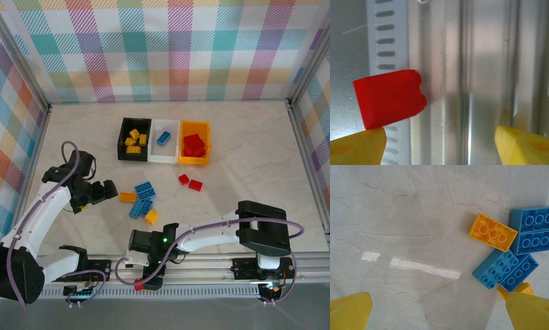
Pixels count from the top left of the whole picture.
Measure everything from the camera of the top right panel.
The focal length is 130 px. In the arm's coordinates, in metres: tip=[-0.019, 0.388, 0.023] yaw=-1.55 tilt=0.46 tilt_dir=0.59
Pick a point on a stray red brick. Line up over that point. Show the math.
Stray red brick: pixel (390, 98)
Spot straight below the gripper: (444, 127)
Error right in the image ~ -0.029 m
Error up in the image ~ 0.026 m
Image right, in the arm's axes = (cos(yaw), sin(yaw)) = (cos(-1.55), sin(-1.55)) = (0.021, -1.000)
Image up, in the arm's axes = (-sin(yaw), cos(yaw)) = (1.000, 0.021)
Move = error right * image right + error up * image up = -0.029 * (0.021, -1.000) + 0.026 * (1.000, 0.021) = (0.025, 0.030) m
New position = tip + move = (-0.019, 0.388) + (0.025, 0.030) = (0.006, 0.418) m
Distance to move = sqrt(0.025**2 + 0.030**2) = 0.039 m
Lined up already (within 0.02 m)? 0.039 >= 0.02, so no
